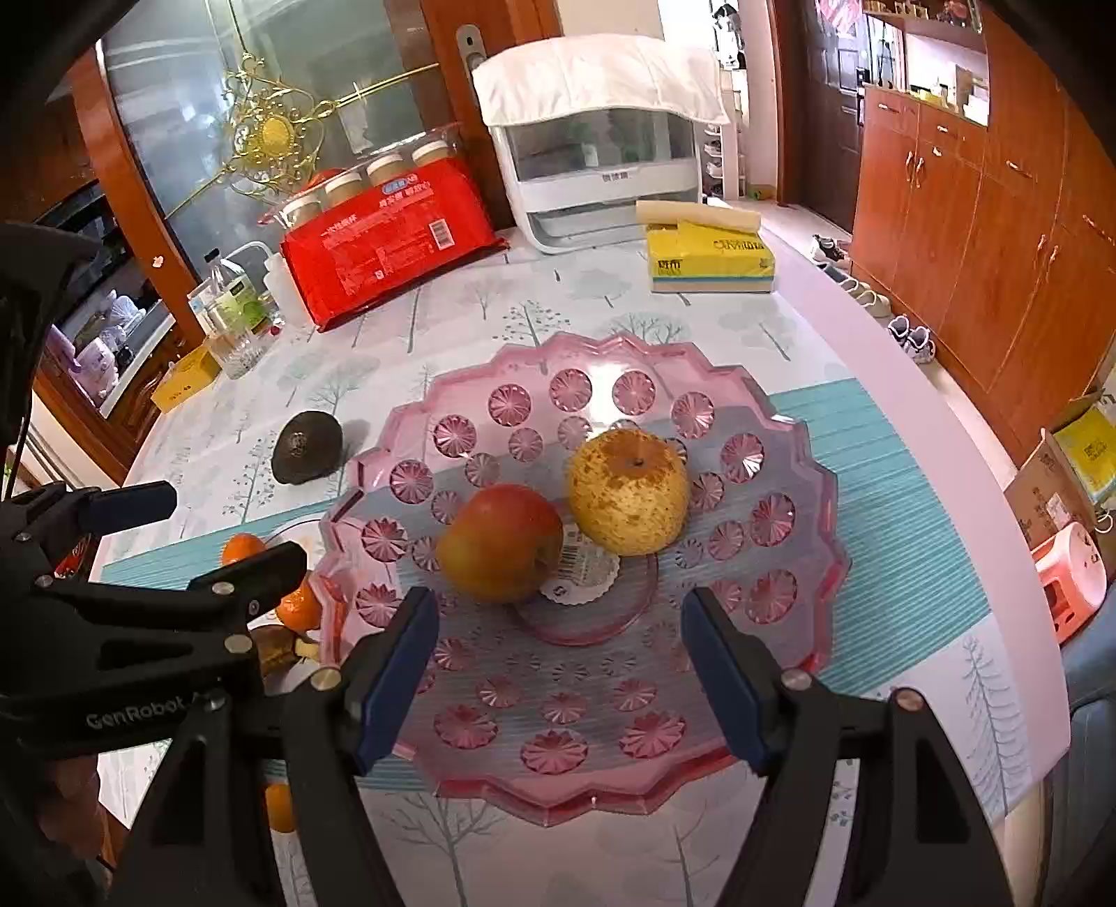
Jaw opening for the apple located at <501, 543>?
about 58 mm
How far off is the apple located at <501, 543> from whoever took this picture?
about 205 mm
